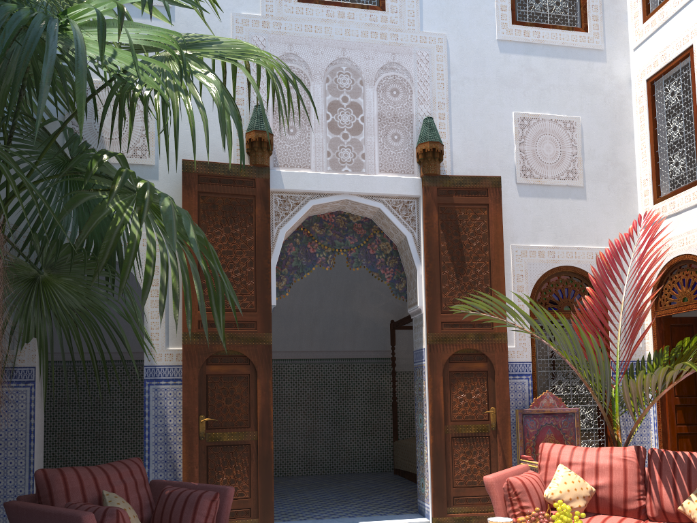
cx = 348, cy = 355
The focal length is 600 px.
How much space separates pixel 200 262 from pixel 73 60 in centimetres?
146

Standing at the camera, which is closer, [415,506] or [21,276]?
[21,276]

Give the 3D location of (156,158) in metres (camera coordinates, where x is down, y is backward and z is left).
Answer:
(-1.31, -3.97, 1.28)

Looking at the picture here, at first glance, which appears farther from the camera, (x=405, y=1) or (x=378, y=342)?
(x=378, y=342)

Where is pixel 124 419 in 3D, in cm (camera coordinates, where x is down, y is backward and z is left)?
(69, -643, 242)

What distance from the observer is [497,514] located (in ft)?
9.85

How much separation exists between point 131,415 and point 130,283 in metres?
1.44

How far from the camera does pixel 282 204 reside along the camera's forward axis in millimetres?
4116

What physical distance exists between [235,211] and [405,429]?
383cm

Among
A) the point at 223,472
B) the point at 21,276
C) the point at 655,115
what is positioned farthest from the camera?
the point at 655,115

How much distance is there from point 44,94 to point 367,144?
2.76 m

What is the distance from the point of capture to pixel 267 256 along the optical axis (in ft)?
13.1

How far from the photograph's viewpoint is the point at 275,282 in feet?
13.3

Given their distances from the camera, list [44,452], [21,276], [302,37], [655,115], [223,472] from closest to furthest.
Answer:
[21,276] < [223,472] < [302,37] < [655,115] < [44,452]

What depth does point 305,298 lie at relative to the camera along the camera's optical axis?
6.90 metres

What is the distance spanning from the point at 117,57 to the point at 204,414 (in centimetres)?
212

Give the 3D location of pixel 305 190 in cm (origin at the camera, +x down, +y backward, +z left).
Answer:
(-115, -413, 29)

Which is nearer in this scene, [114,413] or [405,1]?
[405,1]

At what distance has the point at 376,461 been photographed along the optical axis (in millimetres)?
6916

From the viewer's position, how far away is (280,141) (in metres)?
4.13

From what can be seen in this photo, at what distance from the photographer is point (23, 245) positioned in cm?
369

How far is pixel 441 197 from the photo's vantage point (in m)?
4.24

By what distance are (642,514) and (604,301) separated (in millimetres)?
1265
